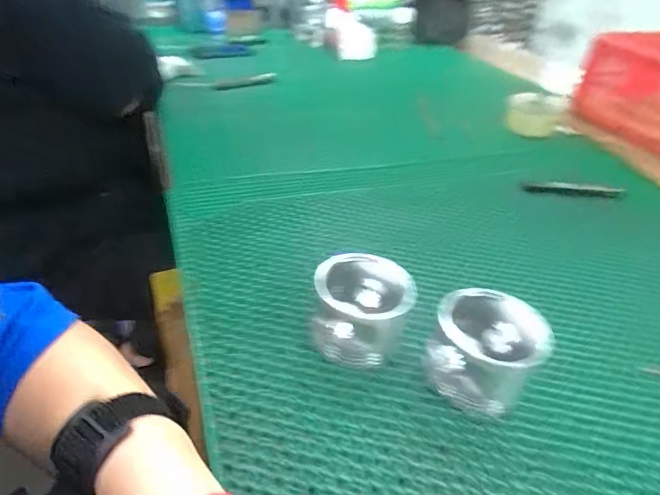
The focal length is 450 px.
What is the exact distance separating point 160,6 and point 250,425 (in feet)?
4.45

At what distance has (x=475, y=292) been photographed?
384mm

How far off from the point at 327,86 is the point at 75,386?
0.97m

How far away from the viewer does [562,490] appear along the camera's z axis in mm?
323

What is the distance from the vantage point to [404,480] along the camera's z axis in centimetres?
32.1

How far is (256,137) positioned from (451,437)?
0.89m

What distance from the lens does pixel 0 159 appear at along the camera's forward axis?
69.4 centimetres

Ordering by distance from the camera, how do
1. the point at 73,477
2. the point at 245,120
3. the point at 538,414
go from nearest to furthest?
the point at 73,477 → the point at 538,414 → the point at 245,120

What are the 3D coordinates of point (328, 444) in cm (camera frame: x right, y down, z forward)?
(-0.1, 14.7, 33.7)

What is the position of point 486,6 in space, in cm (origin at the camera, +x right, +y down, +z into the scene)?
(67.9, -105.3, 201.0)

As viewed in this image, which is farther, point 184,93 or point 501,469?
point 184,93

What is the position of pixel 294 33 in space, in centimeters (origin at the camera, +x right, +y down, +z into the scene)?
(-10.2, -60.9, 129.1)

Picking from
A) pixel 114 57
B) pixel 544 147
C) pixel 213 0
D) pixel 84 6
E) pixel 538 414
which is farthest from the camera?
pixel 213 0

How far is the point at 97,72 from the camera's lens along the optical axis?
725 mm

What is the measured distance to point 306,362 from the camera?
39.4 centimetres

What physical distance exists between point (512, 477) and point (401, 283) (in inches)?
6.49

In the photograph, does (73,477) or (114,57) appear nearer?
(73,477)

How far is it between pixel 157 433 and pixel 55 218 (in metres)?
0.66

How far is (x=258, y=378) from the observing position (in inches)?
14.85

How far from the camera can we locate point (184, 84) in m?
0.89

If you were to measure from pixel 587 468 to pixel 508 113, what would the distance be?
0.68 m

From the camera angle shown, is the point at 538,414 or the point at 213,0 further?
the point at 213,0

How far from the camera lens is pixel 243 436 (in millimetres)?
336
